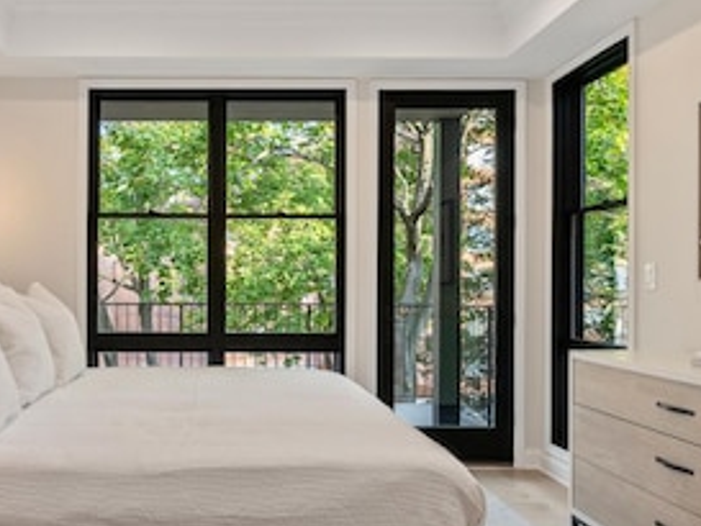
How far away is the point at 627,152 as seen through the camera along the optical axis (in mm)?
4053

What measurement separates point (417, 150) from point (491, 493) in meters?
2.15

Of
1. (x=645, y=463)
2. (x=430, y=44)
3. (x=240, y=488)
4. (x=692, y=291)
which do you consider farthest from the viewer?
(x=430, y=44)

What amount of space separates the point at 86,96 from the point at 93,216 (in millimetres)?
750

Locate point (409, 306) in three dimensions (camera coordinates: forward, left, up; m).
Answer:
(5.01, -0.34, -0.29)

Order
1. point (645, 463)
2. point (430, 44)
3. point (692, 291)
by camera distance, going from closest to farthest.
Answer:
point (645, 463) < point (692, 291) < point (430, 44)

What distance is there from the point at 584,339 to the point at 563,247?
56 cm

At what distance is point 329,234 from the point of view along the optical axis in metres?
4.95

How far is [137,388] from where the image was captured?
3.23m

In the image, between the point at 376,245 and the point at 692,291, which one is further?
the point at 376,245

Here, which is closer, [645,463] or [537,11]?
[645,463]

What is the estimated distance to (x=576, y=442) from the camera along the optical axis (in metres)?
3.39

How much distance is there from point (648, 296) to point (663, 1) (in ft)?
4.34

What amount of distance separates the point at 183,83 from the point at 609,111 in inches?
96.7

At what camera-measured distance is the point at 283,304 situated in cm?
490

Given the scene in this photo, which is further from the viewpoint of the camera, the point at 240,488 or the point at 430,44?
the point at 430,44

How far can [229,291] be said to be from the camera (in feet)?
15.9

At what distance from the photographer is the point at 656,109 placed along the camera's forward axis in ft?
12.5

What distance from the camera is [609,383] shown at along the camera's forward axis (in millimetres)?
3119

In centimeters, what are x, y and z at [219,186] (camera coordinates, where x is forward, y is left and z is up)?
(485, 86, 49)

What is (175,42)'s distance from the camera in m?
4.24

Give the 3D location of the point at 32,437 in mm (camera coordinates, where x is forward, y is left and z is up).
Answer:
(2140, 951, -521)

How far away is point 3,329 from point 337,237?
2.52m
